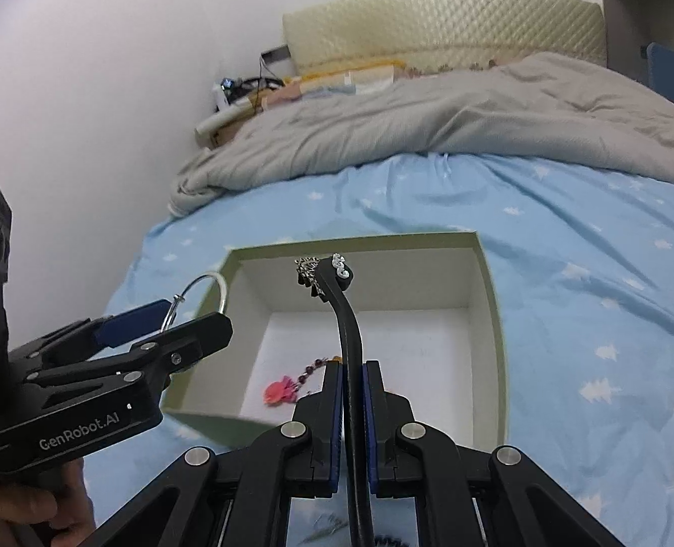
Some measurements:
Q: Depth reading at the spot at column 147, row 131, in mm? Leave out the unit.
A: 1075
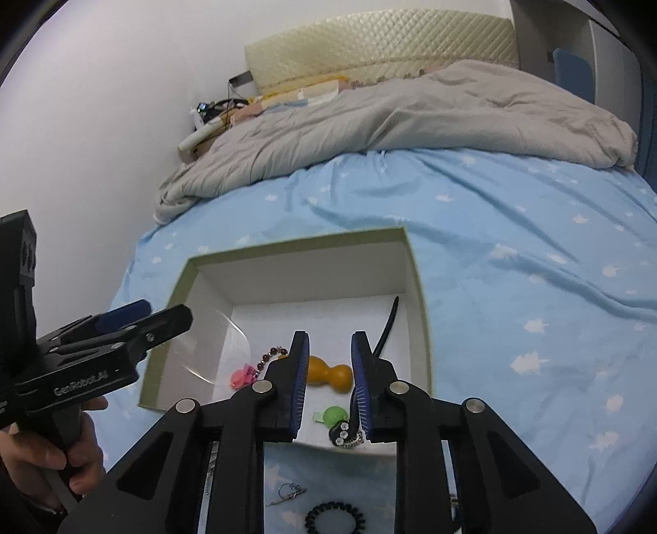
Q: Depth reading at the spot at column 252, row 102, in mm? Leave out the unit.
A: 1287
